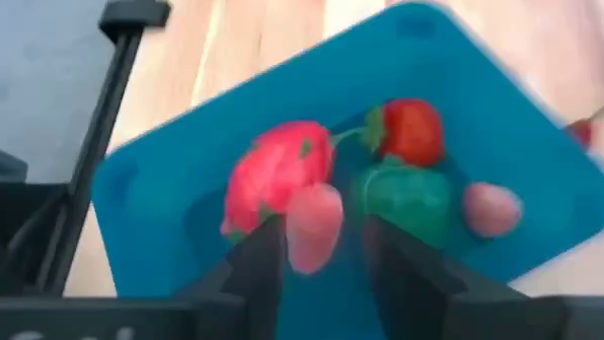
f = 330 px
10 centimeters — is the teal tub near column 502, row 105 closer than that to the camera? no
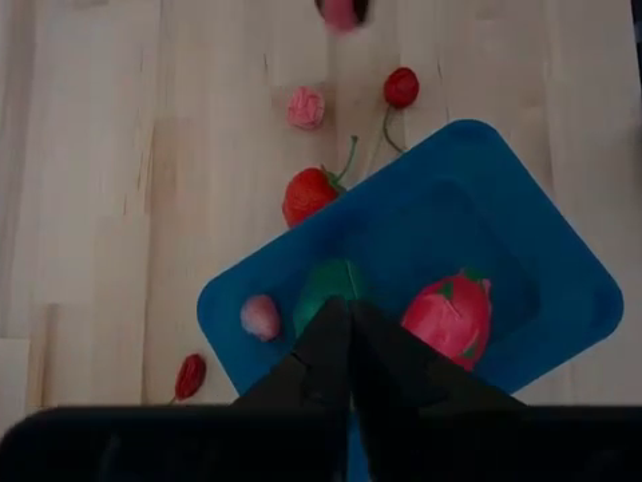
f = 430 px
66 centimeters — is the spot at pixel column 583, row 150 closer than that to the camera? yes
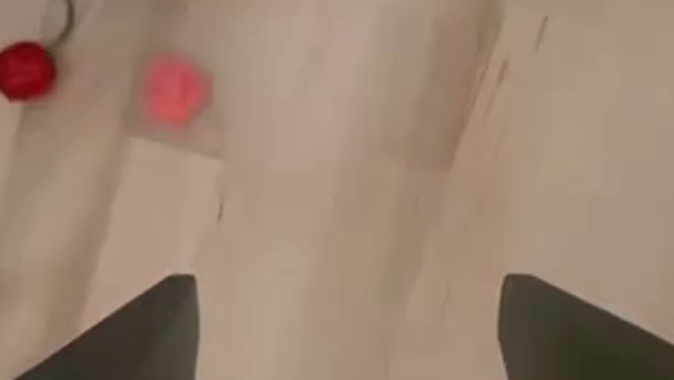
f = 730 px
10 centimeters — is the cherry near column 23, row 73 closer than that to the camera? no
